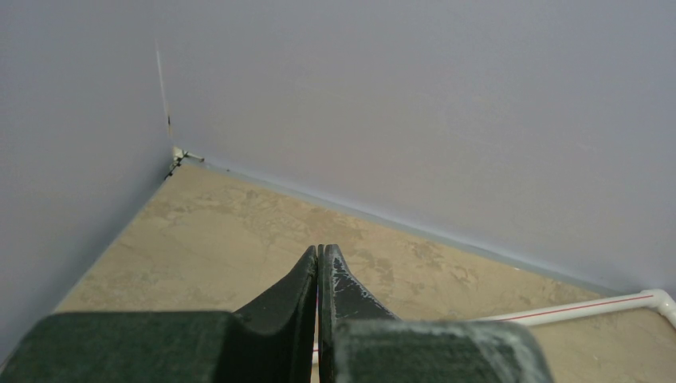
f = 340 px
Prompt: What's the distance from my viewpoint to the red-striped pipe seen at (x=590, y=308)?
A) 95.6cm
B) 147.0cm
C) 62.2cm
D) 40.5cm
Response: C

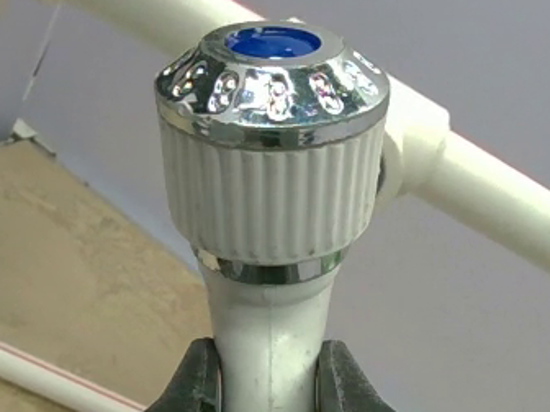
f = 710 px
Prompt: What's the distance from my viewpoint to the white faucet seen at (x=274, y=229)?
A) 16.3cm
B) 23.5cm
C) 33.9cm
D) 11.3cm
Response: D

